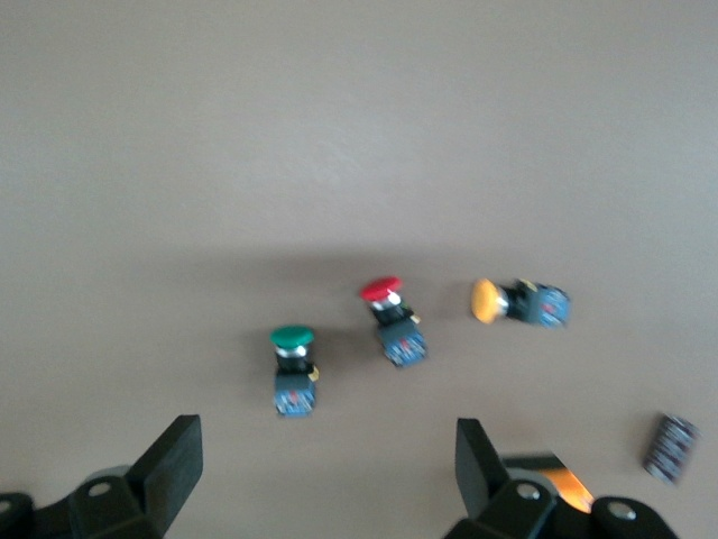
Q: What's the lateral misalignment of the green button relative to the jaws, in millimetres?
A: 54 to the left
Q: Does the TCP fall short of the green button after 390 millimetres along its heading?
A: no
